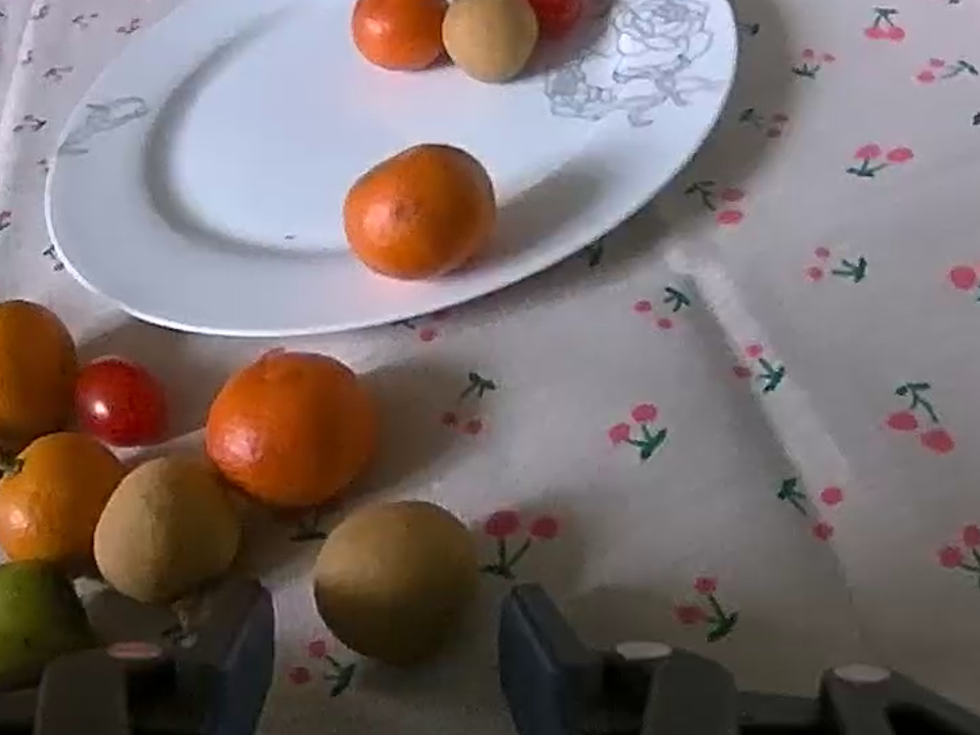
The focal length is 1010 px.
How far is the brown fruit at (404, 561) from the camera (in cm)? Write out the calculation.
Real span ≈ 2.8 cm
Opposite edges: (352, 650), (438, 506)
Span in the image = sqrt((438 - 352)^2 + (650 - 506)^2) = 168 px
Distance = focal length * real span / span in the image = 1010 * 2.8 / 168 = 16.8 cm
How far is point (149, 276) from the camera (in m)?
0.25
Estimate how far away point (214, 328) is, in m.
0.23
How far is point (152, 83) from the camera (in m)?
0.32
